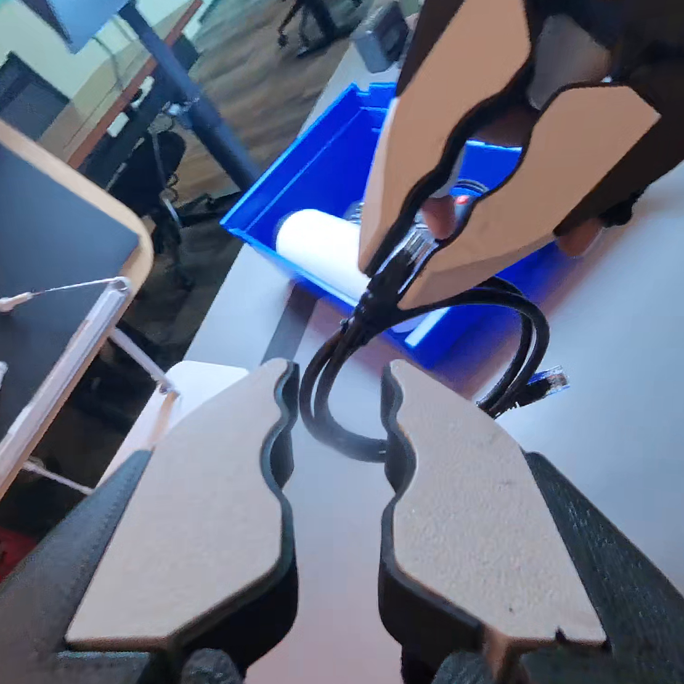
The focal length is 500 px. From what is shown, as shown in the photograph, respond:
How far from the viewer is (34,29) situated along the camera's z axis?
4465 millimetres

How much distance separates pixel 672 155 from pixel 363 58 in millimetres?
764

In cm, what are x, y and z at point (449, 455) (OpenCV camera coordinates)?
(2.0, 2.2, 9.1)

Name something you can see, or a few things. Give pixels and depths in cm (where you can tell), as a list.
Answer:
- blue bin (312, 167): 58.9 cm
- white roll (316, 238): 49.1 cm
- coiled black network cable (325, 356)
- white stand (55, 386): 40.1 cm

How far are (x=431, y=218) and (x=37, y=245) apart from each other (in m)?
0.374

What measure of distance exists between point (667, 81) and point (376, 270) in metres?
0.098

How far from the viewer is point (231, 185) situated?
283.3cm

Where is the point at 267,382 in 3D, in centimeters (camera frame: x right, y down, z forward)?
(-1.7, 1.1, 11.4)

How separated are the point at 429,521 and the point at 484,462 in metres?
0.019

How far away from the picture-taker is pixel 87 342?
422mm

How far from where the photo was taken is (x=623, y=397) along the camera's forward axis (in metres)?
0.321

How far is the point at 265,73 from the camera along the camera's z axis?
11.997ft

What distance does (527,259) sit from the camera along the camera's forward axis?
414 mm

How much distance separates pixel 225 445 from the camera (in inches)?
3.65

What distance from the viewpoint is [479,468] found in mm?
88
